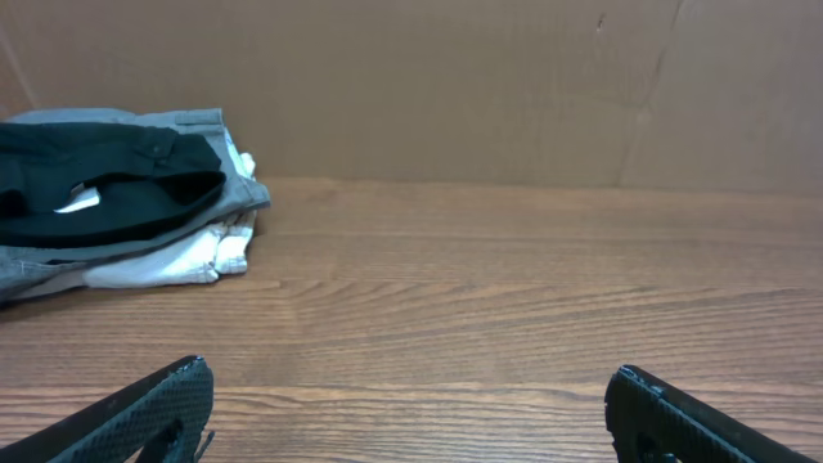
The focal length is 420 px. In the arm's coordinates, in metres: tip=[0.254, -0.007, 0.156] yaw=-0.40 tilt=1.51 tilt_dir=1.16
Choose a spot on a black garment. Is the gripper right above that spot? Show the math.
Black garment: pixel (149, 166)
Going straight down, the gripper lands: below the picture
Offset right in the picture ≈ -0.232 m
Offset up in the picture ≈ 0.287 m
Picture right, in the arm's axes = (cos(yaw), sin(yaw)) = (cos(-0.40), sin(-0.40)) = (0.921, -0.389)
Picture up, in the arm's axes = (-sin(yaw), cos(yaw)) = (0.389, 0.921)
Move = offset right * picture right + offset up * picture up = -0.232 * (0.921, -0.389) + 0.287 * (0.389, 0.921) = (-0.102, 0.355) m
New position = tip + move = (0.254, -0.007) + (-0.102, 0.355) = (0.152, 0.348) m
Length of the move = sqrt((-0.102)^2 + 0.355^2) = 0.369 m
Lined up (within 0.02 m)? 0.369 >= 0.02, so no
